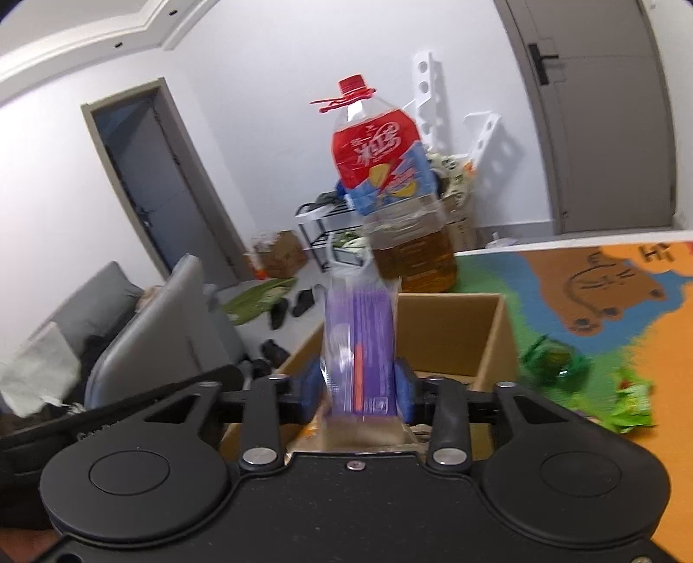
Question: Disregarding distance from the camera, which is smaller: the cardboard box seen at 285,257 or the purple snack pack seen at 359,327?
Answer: the purple snack pack

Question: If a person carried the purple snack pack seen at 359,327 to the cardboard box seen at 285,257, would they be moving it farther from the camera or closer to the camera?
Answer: farther

